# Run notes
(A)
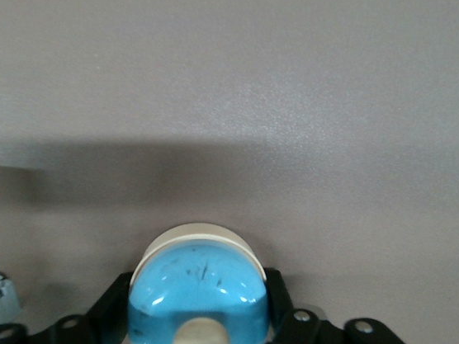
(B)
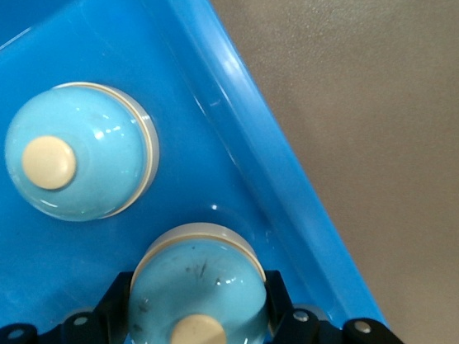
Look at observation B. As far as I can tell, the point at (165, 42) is 149 millimeters from the camera.
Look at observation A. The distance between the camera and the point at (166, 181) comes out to 145 millimeters.
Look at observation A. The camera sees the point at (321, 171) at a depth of 150 millimeters.
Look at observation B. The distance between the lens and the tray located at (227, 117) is 134 millimeters.
